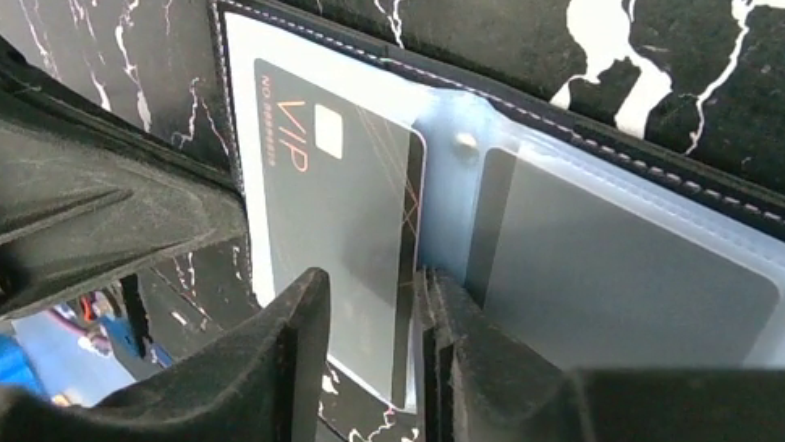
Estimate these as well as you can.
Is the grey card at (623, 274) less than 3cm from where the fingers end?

no

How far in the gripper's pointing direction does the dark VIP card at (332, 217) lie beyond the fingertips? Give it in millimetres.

15

